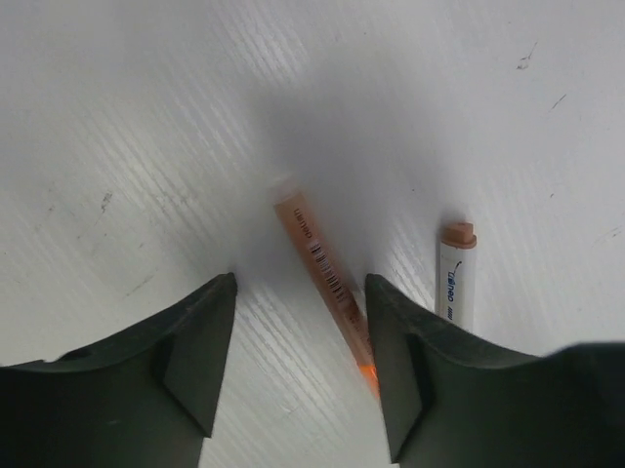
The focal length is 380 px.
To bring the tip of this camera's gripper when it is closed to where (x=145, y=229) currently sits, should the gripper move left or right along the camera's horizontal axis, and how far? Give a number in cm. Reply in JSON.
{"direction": "left", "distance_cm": 5.8}

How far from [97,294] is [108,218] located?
0.109 feet

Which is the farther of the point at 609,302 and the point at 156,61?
the point at 609,302

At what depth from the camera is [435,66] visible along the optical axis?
12.6cm

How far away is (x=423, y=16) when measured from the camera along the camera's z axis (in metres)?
0.121

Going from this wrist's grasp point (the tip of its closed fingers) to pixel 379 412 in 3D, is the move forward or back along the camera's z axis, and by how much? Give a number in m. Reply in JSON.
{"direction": "forward", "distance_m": 0.021}

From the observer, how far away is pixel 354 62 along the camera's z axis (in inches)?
4.92

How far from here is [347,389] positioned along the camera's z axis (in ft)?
0.546

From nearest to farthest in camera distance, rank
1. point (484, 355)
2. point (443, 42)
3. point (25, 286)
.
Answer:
point (484, 355), point (443, 42), point (25, 286)

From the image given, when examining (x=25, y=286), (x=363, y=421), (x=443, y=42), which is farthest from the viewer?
(x=363, y=421)

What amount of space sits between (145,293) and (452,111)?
0.134 meters

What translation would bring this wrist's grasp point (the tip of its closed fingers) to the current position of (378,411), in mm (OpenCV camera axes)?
(34, 61, 21)

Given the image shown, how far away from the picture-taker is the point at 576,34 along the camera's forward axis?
0.403 ft

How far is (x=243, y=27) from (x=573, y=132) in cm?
11.8

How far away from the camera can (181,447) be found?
89mm

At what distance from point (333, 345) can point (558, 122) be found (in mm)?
118

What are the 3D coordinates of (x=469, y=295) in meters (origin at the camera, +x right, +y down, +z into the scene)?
(0.058, 0.021, 0.144)

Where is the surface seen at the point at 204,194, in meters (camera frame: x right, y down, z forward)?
(-0.040, -0.016, 0.139)

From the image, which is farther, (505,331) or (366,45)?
(505,331)

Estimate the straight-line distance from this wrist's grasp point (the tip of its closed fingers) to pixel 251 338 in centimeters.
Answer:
3.4

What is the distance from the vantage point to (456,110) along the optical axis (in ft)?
0.427

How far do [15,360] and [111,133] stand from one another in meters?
0.109

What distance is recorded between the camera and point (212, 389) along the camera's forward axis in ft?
0.375

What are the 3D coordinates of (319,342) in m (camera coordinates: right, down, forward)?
(0.002, 0.043, 0.159)

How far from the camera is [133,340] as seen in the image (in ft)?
0.271

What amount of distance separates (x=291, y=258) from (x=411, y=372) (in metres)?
0.075

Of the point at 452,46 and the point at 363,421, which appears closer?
the point at 452,46
